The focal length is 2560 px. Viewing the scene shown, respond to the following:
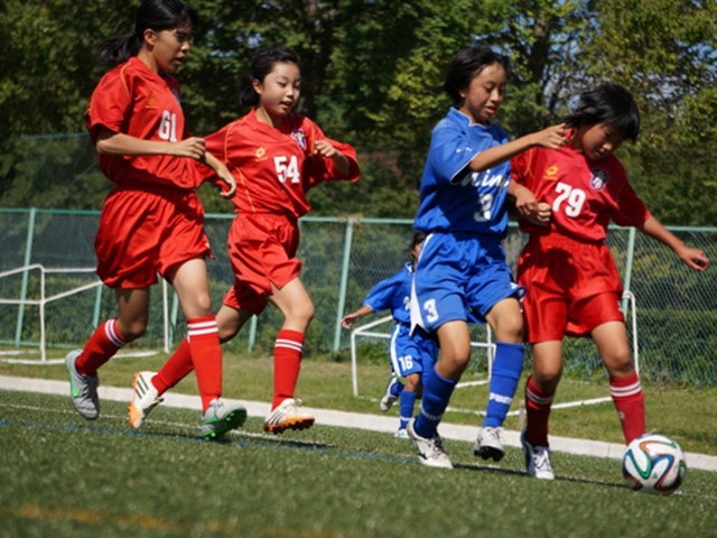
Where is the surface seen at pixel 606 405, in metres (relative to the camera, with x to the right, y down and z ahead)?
(2.91, 1.60, 30.02)

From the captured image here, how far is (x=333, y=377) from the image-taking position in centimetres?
3572

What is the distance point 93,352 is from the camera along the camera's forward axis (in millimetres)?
15500

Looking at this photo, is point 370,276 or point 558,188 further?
point 370,276

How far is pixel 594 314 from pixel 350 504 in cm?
429

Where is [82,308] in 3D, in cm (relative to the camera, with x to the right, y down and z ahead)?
(-476, 69, 4406)

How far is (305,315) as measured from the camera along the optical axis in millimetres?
14734

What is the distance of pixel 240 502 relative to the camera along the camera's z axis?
9016 millimetres

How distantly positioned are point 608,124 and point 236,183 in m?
2.79

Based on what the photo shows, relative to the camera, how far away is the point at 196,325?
1412 cm

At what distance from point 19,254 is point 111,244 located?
105ft

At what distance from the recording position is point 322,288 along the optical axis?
40.0 meters

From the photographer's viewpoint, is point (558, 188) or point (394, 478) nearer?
point (394, 478)

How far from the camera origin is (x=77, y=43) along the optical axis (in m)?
51.5

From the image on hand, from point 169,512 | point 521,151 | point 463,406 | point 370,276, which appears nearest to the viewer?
point 169,512

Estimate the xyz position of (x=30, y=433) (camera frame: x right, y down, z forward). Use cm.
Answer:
(-160, 80, 1245)

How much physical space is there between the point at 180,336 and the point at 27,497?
3366 centimetres

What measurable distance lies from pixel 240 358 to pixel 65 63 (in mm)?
13888

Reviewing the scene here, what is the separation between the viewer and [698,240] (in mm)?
32031

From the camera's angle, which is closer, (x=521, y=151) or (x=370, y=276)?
(x=521, y=151)

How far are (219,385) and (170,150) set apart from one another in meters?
1.36

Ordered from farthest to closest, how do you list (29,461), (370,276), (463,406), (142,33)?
1. (370,276)
2. (463,406)
3. (142,33)
4. (29,461)

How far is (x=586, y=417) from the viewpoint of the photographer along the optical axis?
28750 millimetres
